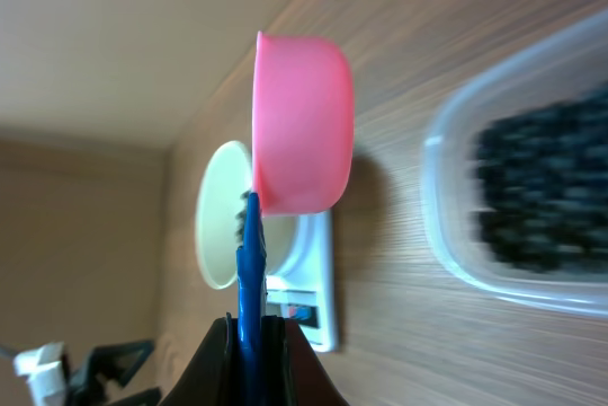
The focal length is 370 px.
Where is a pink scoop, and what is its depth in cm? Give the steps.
Pixel: (303, 99)
Edges: (300, 213), (305, 37)
Apparent size = √((305 − 300)² + (213 − 37)²) = 176 px
Actual size ≈ 6.5 cm
Distance = focal length × actual size ÷ apparent size = 370 × 6.5 ÷ 176 = 13.7 cm
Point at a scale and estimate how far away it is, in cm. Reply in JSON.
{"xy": [298, 236], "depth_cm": 39.1}
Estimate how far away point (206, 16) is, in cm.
57.4
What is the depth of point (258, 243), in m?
0.090
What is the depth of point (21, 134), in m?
1.045
